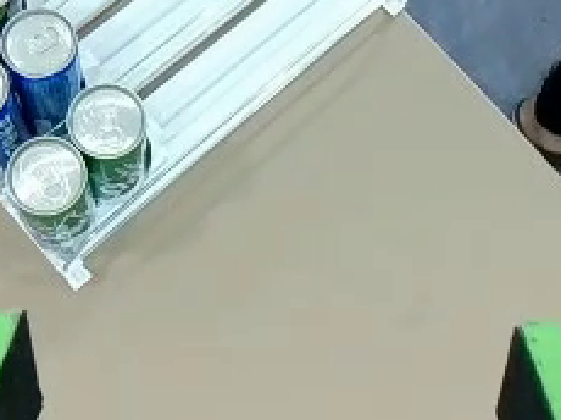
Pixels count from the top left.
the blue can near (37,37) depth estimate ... 507 millimeters.
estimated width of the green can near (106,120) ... 44 millimeters.
